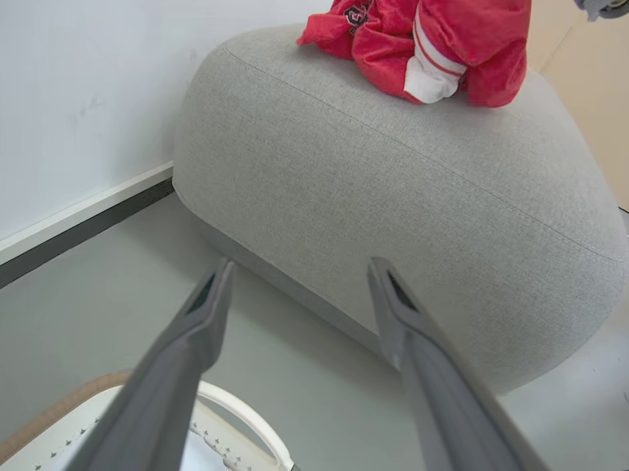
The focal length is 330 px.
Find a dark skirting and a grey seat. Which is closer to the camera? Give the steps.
Dark skirting: at (14, 268), depth ≈ 43.0 cm
Grey seat: at (400, 187), depth ≈ 32.8 cm
Compare the depths: 32.8 < 43.0
Closer to the camera: grey seat
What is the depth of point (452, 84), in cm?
33.2
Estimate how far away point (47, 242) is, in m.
0.455
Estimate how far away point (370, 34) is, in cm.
33.1
